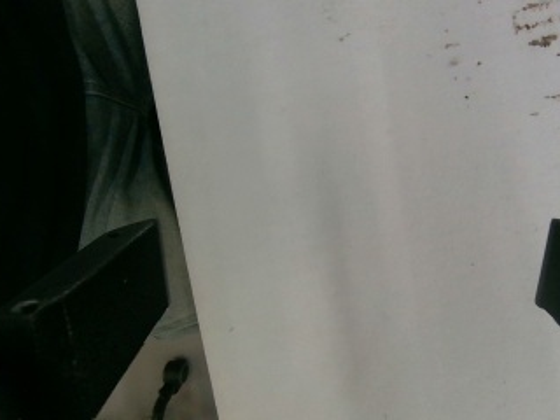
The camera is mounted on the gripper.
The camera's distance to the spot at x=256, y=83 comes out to 23.3 cm.
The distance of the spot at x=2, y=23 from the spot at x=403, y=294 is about 35.7 cm.
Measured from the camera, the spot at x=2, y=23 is 31.3 cm away.
